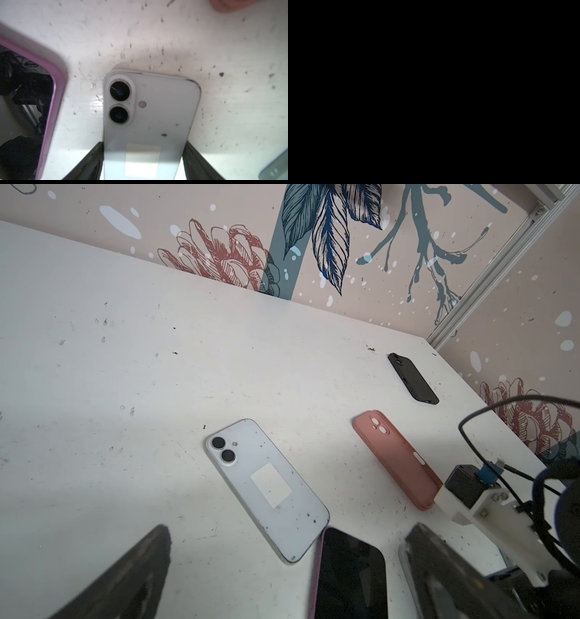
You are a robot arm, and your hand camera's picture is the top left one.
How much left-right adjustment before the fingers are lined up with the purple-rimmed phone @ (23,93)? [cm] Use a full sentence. The lateral shift required before the jaws line up with the purple-rimmed phone @ (23,93) is 8.6 cm to the left.
